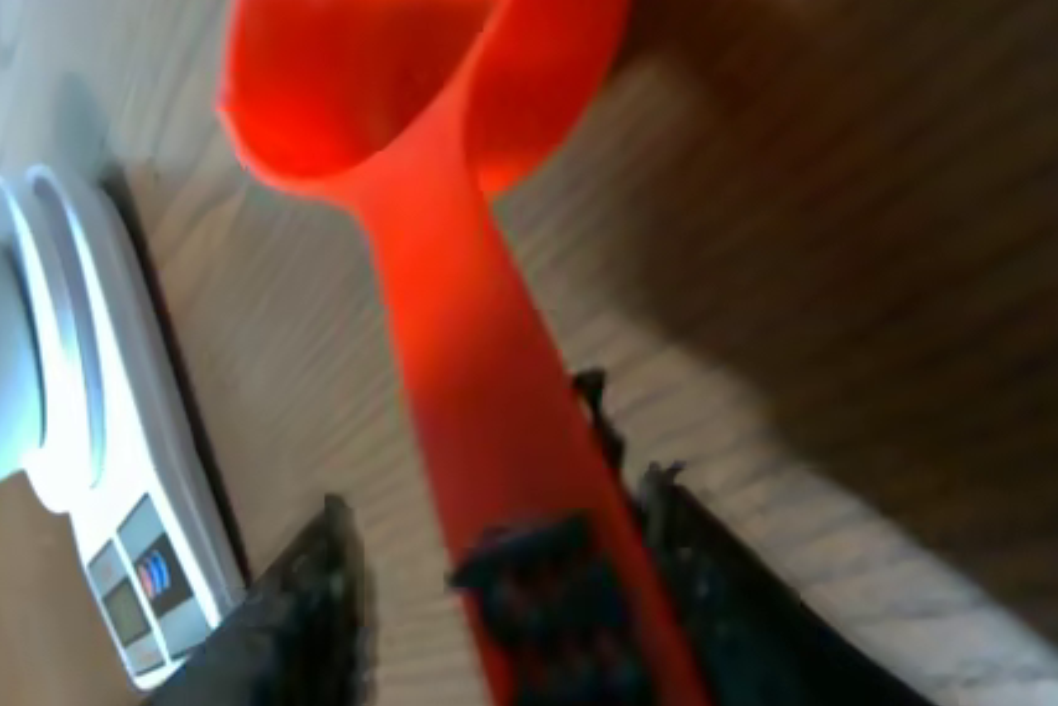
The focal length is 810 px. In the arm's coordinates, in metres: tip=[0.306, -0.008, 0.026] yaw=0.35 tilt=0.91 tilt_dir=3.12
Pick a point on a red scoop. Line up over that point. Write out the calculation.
Red scoop: at (432, 6)
Where the gripper would land: (691, 481)
Error right in the picture: about -0.038 m
Error up in the picture: about 0.073 m
Picture right, in the arm's axes = (cos(yaw), sin(yaw)) = (cos(0.35), sin(0.35)) = (0.939, 0.343)
Picture up, in the arm's axes = (-sin(yaw), cos(yaw)) = (-0.343, 0.939)
Move = error right * picture right + error up * picture up = -0.038 * (0.939, 0.343) + 0.073 * (-0.343, 0.939) = (-0.061, 0.056) m
Goal = tip + move = (0.306, -0.008) + (-0.061, 0.056) = (0.245, 0.048) m
Distance to move = sqrt((-0.061)^2 + 0.056^2) = 0.083 m
Already lined up (within 0.02 m)? 0.083 >= 0.02, so no
